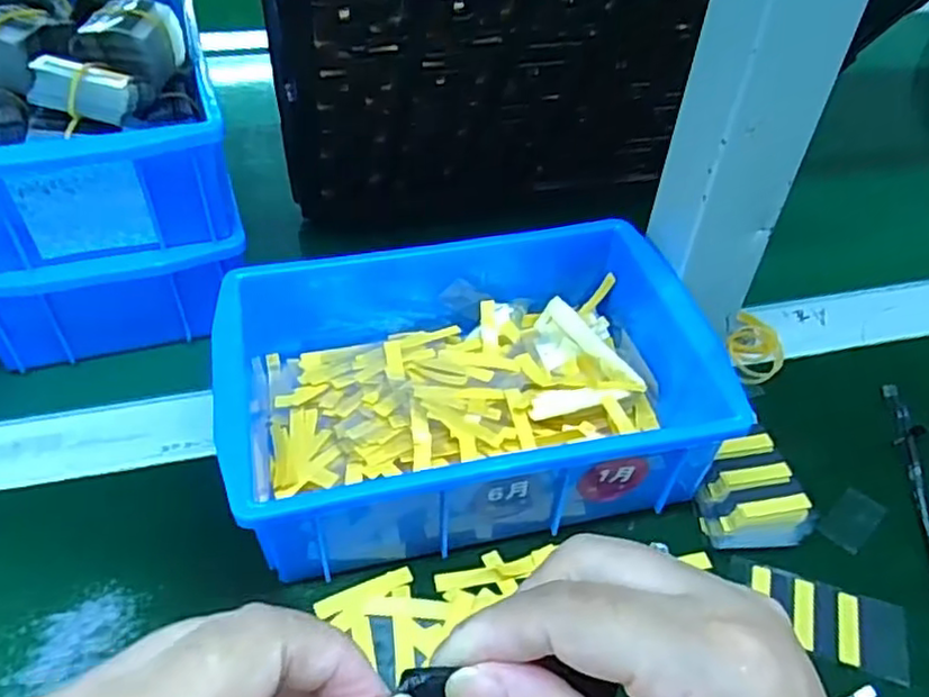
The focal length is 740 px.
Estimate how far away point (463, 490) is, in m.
0.295
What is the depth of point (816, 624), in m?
0.290
